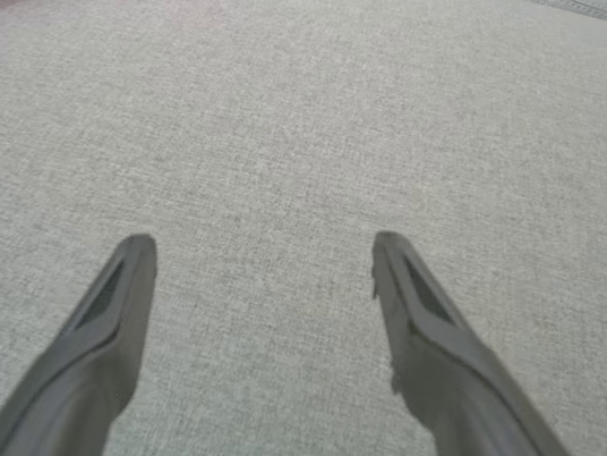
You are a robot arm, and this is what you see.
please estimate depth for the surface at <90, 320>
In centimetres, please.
Maybe 8 centimetres.
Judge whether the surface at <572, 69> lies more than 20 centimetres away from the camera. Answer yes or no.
yes
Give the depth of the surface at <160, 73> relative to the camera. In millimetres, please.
Around 261 millimetres.
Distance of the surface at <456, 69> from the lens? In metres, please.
Approximately 0.30 metres.
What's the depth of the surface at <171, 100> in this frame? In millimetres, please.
The camera is 247 millimetres from the surface at <171, 100>.
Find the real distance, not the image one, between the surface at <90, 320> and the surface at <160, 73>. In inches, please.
Best guess: 8 inches.
